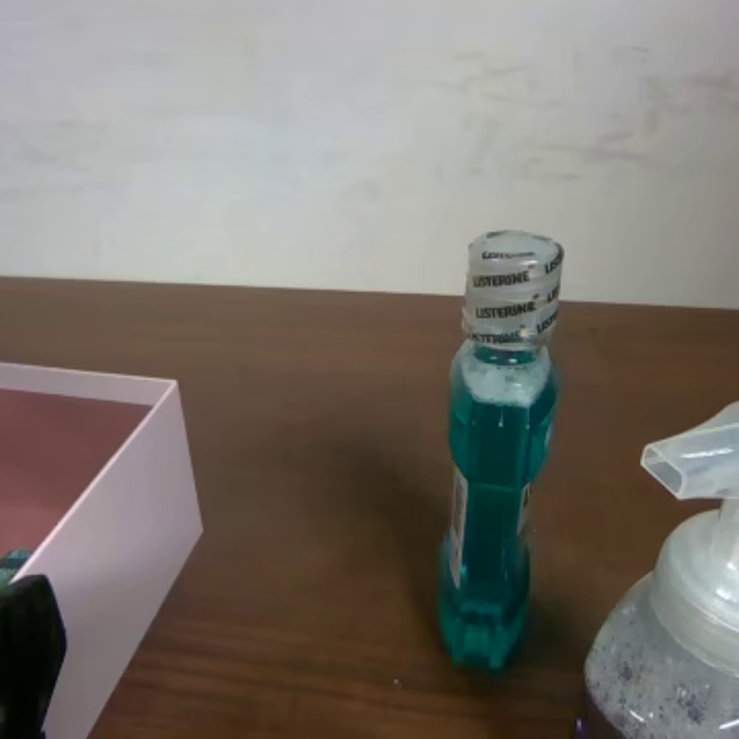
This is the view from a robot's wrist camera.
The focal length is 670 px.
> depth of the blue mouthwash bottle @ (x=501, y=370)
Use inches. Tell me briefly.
The range from the camera to the blue mouthwash bottle @ (x=501, y=370) is 8.5 in.
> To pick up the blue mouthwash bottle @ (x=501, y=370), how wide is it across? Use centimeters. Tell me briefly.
A gripper closing on the blue mouthwash bottle @ (x=501, y=370) needs an opening of about 3.2 cm.
